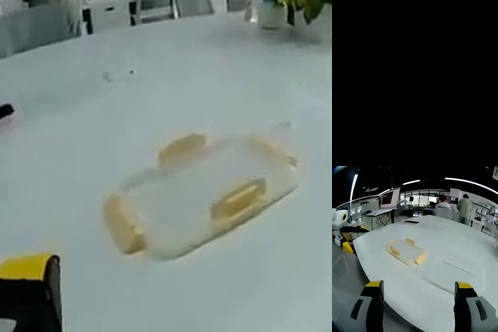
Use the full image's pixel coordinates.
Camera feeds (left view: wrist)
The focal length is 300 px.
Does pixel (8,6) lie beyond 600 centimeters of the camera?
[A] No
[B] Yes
A
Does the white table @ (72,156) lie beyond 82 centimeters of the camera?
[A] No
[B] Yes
A
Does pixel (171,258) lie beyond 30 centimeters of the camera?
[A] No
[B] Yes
A
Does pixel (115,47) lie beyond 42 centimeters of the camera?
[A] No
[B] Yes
B
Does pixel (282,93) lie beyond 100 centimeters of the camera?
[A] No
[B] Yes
A
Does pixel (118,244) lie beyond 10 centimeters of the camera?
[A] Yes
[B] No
A
